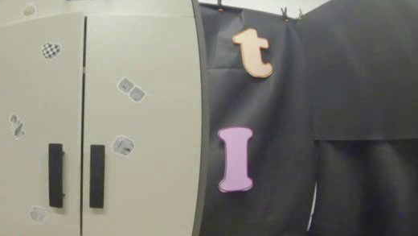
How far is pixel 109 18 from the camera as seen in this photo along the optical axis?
1.736ft

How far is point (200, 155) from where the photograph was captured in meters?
0.575

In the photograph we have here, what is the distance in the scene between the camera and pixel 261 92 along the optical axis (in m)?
1.255

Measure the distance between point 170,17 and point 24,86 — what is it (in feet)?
1.286

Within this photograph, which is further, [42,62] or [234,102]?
[234,102]

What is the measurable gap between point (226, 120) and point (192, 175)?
0.653m

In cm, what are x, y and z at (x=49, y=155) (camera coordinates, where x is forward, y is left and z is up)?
(45.2, 32.5, -8.7)

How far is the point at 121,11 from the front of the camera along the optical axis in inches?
22.25

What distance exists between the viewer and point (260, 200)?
1.202 m

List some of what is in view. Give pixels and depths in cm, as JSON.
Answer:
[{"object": "pale grey shoe cabinet", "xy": [138, 206], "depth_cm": 50.8}]

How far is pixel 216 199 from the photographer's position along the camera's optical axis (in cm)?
113.8

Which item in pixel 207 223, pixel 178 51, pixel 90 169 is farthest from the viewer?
pixel 207 223

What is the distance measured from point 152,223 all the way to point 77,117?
1.024 ft

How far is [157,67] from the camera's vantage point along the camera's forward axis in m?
0.554

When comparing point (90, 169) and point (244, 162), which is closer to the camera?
point (90, 169)

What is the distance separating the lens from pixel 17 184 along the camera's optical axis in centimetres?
43.6

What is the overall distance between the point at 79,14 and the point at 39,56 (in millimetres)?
152

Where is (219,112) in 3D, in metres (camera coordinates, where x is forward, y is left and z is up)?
(1.188, -0.051, 0.029)
